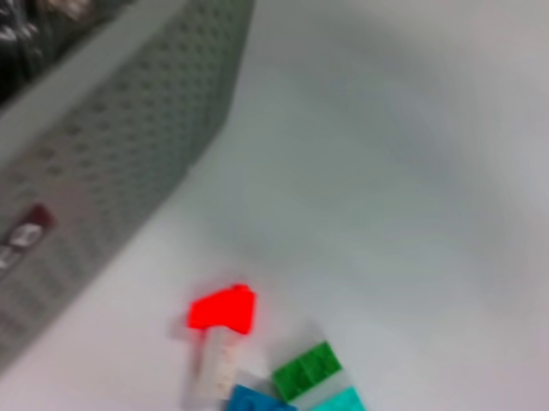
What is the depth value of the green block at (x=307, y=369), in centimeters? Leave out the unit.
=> 25.2
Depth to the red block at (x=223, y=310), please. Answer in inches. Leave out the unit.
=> 10.0
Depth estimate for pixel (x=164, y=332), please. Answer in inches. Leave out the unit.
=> 10.1
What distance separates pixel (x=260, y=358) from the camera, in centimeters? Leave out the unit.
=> 26.0
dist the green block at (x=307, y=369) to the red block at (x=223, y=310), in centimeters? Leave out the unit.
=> 4.9
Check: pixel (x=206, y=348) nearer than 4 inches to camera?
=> Nope.
